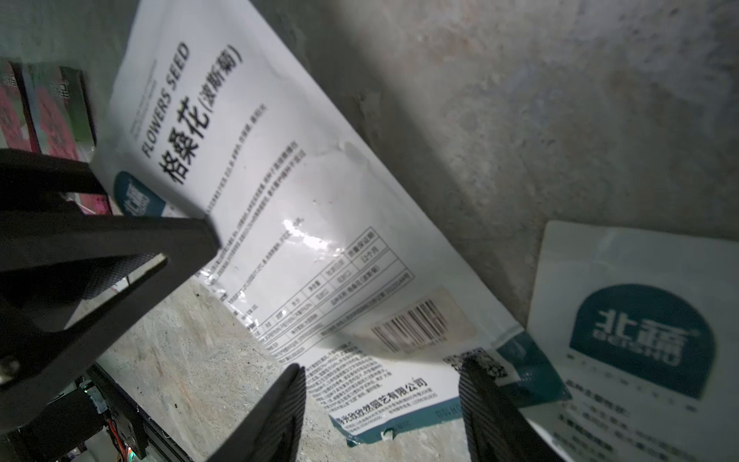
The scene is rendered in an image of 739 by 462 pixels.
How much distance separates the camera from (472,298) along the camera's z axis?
8.9 cm

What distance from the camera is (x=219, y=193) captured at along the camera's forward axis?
0.288ft

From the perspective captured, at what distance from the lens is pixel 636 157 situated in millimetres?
62

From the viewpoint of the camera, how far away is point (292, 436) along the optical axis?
0.299 feet

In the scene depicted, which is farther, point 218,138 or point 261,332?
point 261,332

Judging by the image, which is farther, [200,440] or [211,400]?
[200,440]

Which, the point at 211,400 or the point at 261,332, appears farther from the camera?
the point at 211,400

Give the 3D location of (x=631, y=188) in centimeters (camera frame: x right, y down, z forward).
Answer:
(6.3, -0.9, 6.4)

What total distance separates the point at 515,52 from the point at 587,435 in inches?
4.26

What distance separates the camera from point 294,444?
0.092 meters

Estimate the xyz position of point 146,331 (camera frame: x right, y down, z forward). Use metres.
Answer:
(-0.218, 0.091, 0.246)

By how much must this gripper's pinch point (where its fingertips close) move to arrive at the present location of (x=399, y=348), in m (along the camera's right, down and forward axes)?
(0.009, -0.004, 0.012)

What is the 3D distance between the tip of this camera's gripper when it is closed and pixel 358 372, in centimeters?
2.8

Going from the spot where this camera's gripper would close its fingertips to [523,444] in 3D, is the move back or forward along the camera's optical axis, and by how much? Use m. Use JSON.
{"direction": "back", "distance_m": 0.034}

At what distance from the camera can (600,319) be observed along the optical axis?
7.3 centimetres

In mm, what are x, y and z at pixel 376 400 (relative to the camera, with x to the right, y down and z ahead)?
(0, 75, 120)

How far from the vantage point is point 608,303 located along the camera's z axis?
0.071 m

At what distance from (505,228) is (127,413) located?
18.49 inches

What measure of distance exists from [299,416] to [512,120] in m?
0.117

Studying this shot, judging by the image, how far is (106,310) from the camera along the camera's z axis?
0.093 meters

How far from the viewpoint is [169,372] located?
0.801ft

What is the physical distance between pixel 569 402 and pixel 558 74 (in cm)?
9.0

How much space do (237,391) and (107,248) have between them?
0.494 feet

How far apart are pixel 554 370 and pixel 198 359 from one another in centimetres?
24.0

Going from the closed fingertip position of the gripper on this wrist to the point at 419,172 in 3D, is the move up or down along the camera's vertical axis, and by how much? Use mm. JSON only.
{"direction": "up", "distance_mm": 68}

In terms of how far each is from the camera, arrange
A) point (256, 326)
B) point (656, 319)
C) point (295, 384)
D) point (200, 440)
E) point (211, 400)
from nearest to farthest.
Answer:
point (656, 319) → point (295, 384) → point (256, 326) → point (211, 400) → point (200, 440)

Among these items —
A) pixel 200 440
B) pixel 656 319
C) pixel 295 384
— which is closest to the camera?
pixel 656 319
